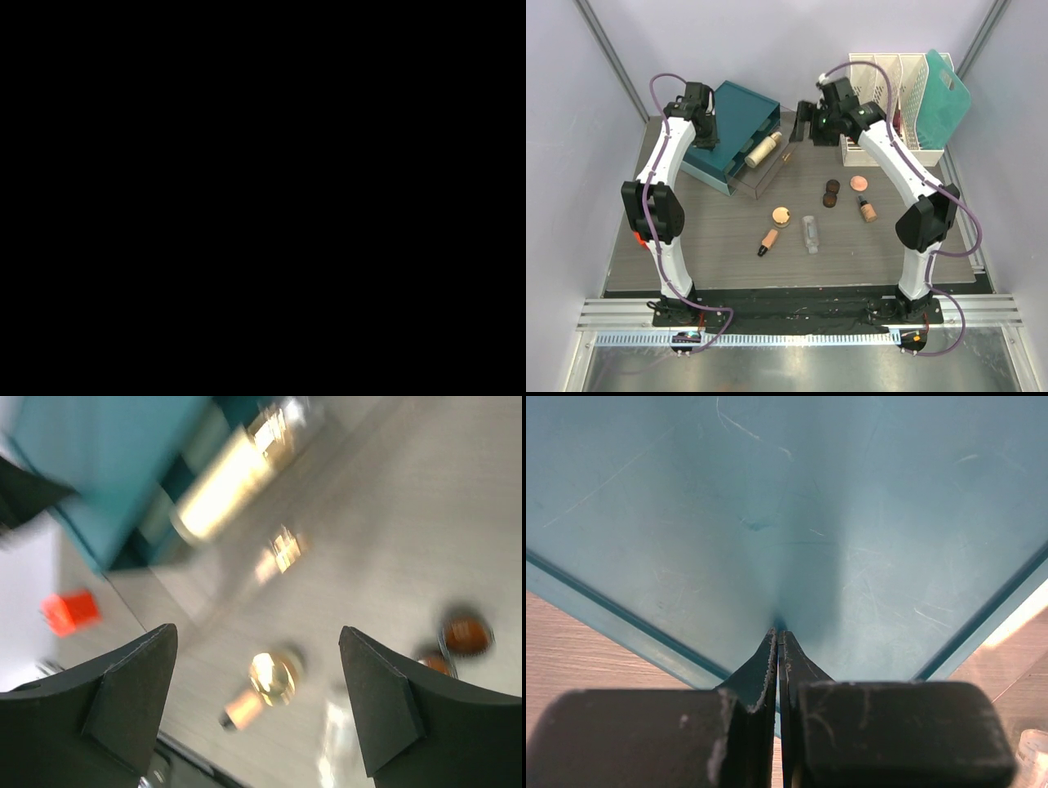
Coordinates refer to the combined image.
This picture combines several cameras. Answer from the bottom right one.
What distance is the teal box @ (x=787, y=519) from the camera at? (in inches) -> 5.4
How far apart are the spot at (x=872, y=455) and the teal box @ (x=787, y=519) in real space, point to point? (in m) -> 0.043
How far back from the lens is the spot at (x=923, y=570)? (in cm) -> 14.6
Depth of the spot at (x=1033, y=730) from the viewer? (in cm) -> 36.0
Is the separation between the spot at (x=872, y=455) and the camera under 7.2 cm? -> no
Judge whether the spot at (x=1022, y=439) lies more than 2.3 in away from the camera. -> yes
